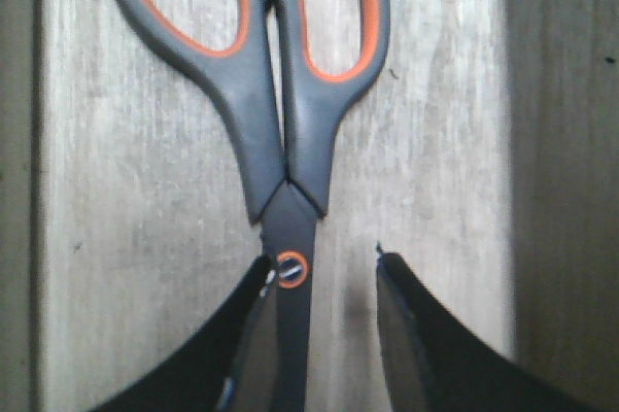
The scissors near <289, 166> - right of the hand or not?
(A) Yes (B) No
B

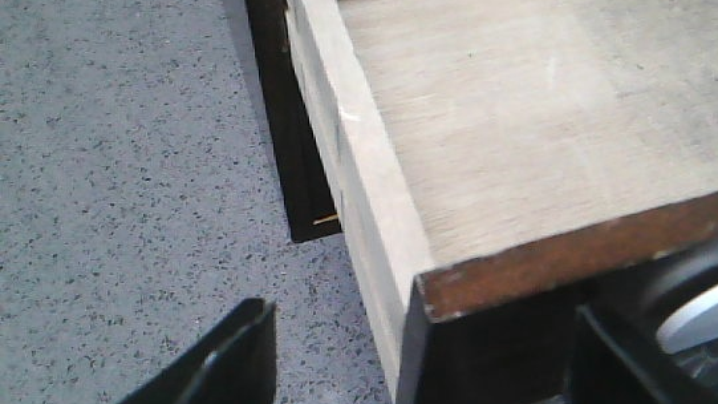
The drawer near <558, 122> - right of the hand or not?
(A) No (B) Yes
B

